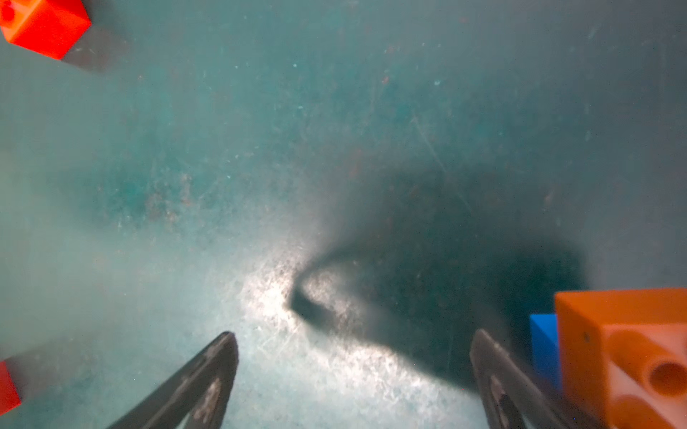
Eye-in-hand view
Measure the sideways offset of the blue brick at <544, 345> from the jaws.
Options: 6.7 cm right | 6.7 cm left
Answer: 6.7 cm right
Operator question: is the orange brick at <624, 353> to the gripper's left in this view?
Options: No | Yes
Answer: No
